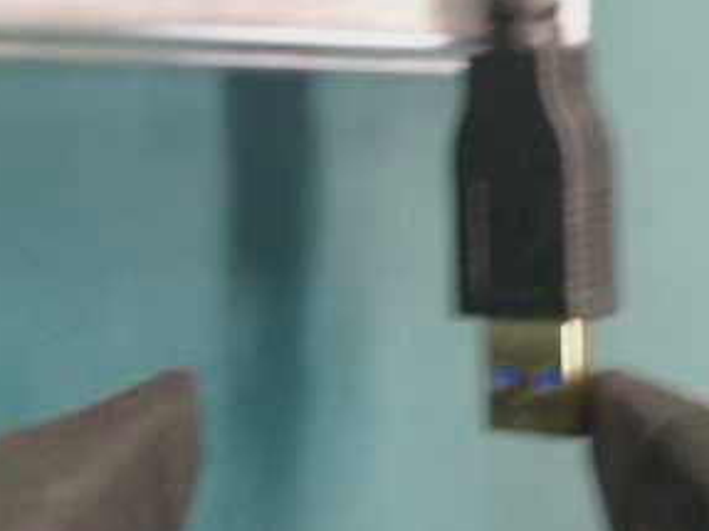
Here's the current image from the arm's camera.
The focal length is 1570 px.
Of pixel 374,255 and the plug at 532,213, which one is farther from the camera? Pixel 374,255
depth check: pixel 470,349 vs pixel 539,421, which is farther Pixel 470,349
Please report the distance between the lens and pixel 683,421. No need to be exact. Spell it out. Thirteen centimetres
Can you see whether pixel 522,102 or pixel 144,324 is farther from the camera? Pixel 144,324
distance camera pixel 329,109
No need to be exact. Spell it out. Nineteen centimetres
